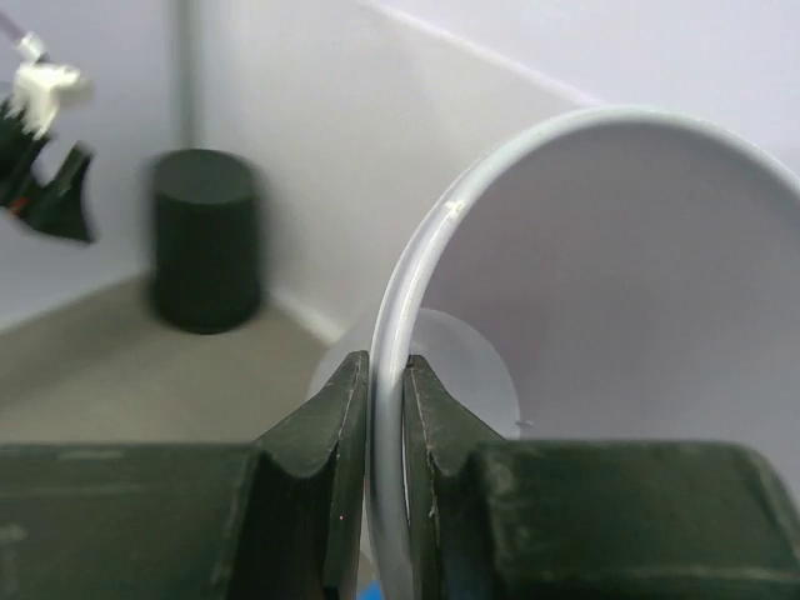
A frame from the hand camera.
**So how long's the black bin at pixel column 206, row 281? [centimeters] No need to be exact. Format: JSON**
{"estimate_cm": 33}

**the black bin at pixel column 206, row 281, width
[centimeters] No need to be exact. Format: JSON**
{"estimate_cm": 18}

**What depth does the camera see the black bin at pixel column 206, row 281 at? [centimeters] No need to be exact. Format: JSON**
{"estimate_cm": 88}

